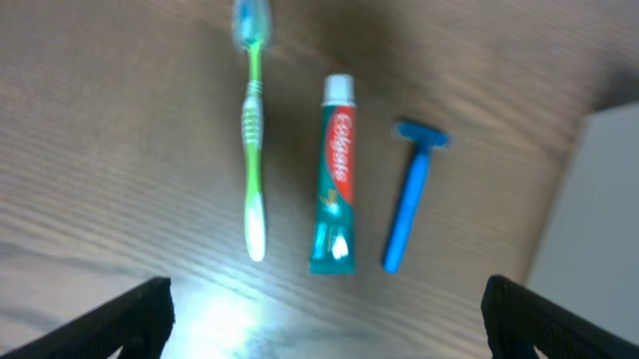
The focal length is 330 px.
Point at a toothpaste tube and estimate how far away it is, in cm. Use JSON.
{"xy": [333, 244], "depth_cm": 23.8}
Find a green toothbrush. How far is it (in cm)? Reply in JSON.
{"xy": [256, 14], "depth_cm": 23.3}
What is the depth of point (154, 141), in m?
0.234
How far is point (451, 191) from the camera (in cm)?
26.3
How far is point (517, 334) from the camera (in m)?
0.079
